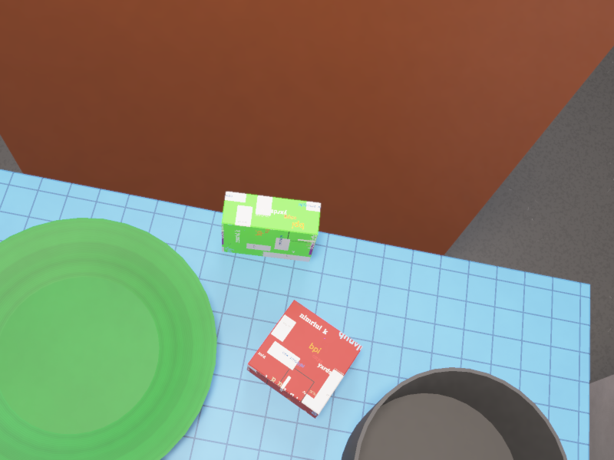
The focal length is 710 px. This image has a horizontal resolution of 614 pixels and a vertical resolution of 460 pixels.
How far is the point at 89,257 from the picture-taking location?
65.9 cm

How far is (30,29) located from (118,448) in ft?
2.019

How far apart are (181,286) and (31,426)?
0.173 meters

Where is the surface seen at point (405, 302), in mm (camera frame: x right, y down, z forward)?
(95, 70, 684)

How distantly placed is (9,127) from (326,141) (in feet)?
1.849

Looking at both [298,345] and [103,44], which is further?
[103,44]

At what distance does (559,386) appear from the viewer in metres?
0.668

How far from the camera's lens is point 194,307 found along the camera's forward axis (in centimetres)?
64.2

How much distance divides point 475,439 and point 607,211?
1.324 m

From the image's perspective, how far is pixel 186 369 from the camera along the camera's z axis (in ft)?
2.049

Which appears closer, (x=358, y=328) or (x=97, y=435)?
(x=97, y=435)

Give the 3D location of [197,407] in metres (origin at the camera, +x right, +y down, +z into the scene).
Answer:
(-0.093, 0.152, 0.604)

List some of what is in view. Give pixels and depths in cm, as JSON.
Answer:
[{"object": "plate", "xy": [99, 343], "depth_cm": 63.5}, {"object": "box", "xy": [269, 226], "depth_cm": 62.2}]

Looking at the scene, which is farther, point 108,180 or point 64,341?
point 108,180

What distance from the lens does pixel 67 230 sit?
65.6 cm

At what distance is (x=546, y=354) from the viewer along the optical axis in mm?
679

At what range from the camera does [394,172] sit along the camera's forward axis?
1143mm

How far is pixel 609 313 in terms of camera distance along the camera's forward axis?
1.683 metres
